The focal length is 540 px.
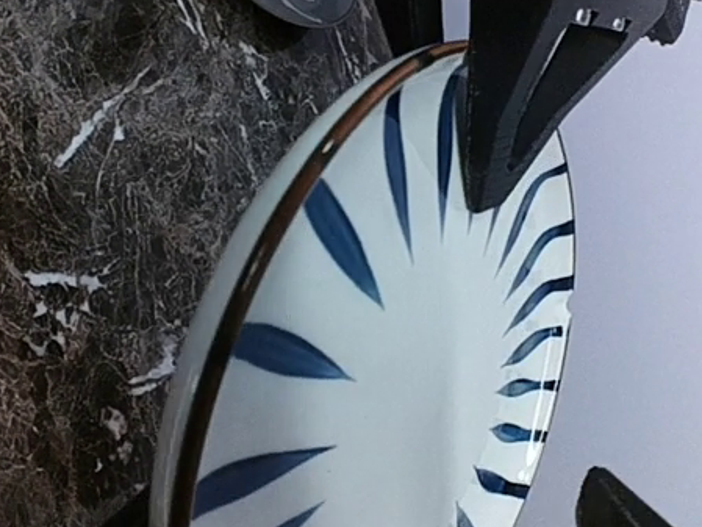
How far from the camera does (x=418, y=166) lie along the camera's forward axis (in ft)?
0.38

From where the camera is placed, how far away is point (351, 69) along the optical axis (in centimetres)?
44.3

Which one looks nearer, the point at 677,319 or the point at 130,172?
the point at 130,172

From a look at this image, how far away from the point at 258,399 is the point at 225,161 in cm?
25.0

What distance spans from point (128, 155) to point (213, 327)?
0.23 meters

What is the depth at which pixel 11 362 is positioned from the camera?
195 millimetres

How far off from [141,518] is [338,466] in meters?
0.05

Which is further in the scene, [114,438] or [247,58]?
[247,58]

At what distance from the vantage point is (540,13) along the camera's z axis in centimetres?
8.8

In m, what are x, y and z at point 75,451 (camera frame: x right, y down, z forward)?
(-0.125, 0.086, 0.211)

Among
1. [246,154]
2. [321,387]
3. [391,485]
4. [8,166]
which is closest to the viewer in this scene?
[321,387]

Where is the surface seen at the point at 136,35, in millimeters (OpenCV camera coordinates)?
(-123, -126, 267)

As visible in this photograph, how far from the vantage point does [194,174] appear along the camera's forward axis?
11.56 inches

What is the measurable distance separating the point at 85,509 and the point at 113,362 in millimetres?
72

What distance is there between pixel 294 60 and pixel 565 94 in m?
0.29

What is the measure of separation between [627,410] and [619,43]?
0.46 meters

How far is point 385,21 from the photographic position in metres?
0.12

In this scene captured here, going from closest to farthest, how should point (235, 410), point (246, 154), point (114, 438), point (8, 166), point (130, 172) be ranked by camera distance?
point (235, 410) < point (8, 166) < point (114, 438) < point (130, 172) < point (246, 154)

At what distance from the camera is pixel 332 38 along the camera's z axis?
426 millimetres

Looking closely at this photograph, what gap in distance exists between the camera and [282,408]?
0.304 feet

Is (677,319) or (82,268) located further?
(677,319)

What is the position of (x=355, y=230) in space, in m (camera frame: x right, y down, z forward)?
(0.001, -0.006, 0.103)

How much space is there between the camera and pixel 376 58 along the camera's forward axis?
48.4 centimetres
